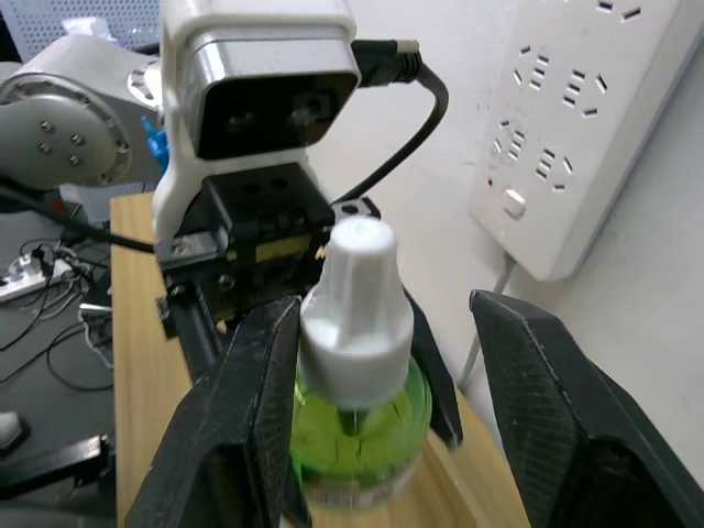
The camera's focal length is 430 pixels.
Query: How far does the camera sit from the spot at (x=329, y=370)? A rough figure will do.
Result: 95 mm
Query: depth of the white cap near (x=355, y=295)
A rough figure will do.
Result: 90 mm
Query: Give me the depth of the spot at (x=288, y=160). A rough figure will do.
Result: 158 mm
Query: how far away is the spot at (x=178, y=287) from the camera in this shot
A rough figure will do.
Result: 144 mm
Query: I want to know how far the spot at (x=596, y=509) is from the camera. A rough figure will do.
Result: 61 mm
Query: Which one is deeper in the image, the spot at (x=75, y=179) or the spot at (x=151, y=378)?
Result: the spot at (x=151, y=378)
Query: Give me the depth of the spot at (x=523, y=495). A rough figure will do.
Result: 75 mm
